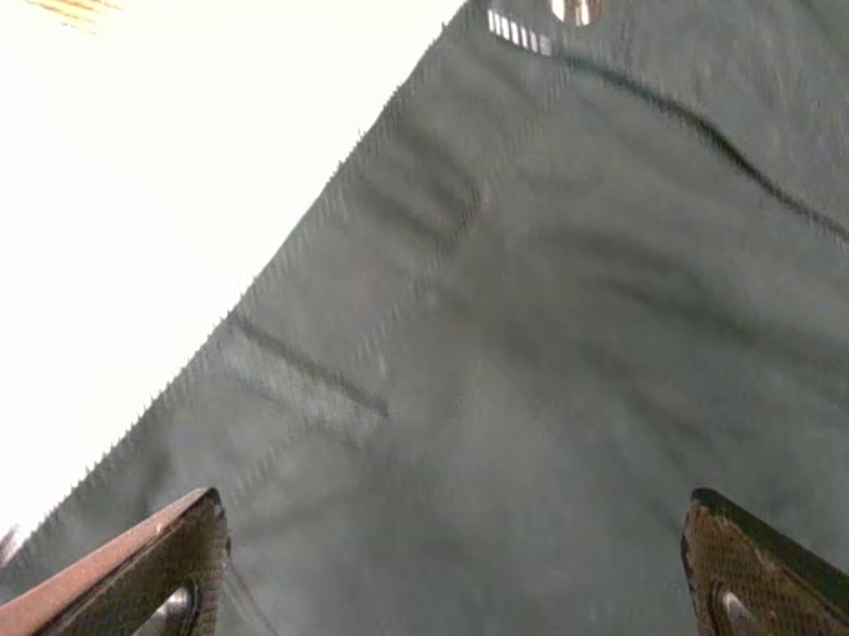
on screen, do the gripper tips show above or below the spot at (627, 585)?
Above
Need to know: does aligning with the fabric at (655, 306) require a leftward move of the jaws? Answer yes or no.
No
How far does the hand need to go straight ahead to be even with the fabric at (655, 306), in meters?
0.103
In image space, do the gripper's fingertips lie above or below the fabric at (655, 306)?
Below
